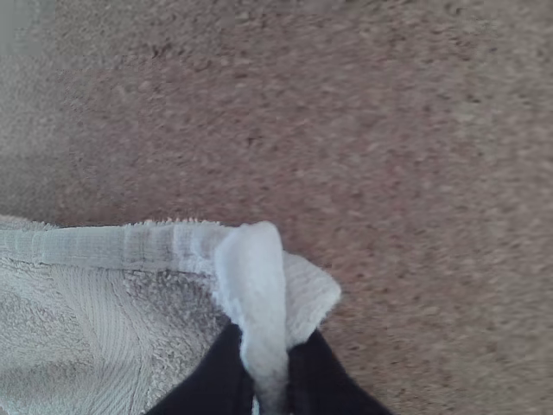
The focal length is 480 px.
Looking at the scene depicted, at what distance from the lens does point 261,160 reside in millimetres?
102

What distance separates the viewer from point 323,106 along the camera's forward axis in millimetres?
94

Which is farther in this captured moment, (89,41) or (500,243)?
(89,41)

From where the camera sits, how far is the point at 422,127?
0.086 m

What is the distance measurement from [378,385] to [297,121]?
0.199 feet

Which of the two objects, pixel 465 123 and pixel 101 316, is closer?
pixel 465 123

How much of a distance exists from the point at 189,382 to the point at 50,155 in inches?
4.09

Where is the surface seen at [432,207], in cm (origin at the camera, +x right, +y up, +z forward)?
(2.9, 0.2, 8.8)

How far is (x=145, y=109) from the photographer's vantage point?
11.3cm

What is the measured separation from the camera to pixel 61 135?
130 millimetres

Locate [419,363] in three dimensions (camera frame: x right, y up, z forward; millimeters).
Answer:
(29, -31, 95)

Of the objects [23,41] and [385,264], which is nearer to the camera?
[385,264]

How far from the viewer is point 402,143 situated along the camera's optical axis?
88 mm

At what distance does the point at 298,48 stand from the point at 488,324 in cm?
6.9

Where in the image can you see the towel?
[130, 295]

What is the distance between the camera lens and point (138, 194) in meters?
0.119

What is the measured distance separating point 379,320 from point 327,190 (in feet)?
0.097

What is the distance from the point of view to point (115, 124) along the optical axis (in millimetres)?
119
